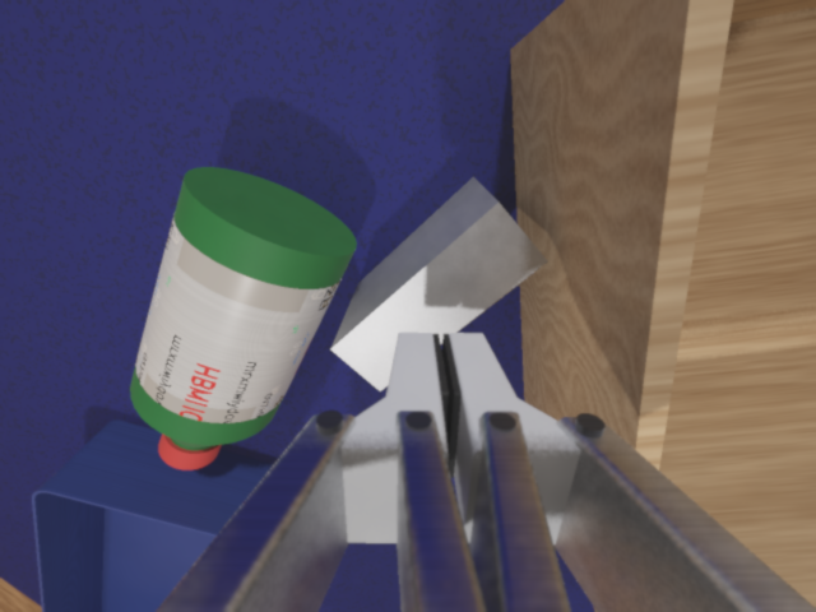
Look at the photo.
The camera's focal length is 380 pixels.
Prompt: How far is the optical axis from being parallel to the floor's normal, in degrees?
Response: 25

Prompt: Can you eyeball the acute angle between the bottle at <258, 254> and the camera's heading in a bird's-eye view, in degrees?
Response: 23

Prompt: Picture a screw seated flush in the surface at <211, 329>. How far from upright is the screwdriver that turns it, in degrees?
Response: 0

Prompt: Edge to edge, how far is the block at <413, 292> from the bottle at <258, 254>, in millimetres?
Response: 8

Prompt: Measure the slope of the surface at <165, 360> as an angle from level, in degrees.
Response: 22

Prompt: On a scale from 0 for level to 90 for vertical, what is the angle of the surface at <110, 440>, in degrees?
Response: 90

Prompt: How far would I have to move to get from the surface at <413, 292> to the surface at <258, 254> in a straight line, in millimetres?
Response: 53

